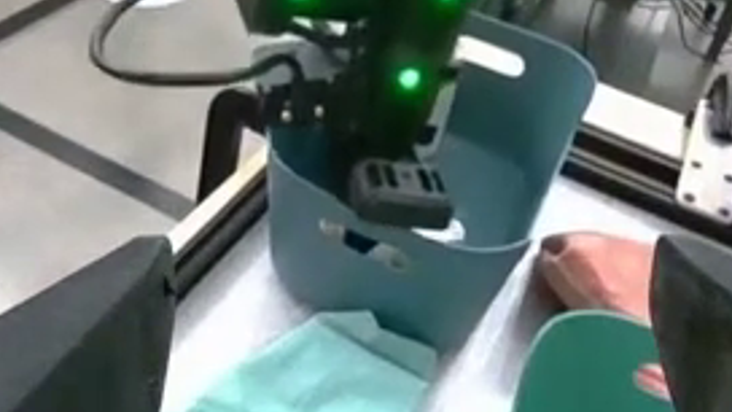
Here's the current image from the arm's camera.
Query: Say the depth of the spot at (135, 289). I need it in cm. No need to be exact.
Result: 9
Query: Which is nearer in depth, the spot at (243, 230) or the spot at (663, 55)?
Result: spot at (243, 230)
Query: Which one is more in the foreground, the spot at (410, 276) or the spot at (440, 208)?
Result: spot at (440, 208)
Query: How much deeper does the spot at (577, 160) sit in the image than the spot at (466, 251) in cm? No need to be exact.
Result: 24
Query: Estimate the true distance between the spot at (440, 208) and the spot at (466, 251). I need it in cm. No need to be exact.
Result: 7
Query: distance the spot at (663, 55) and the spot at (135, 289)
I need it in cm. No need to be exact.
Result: 280
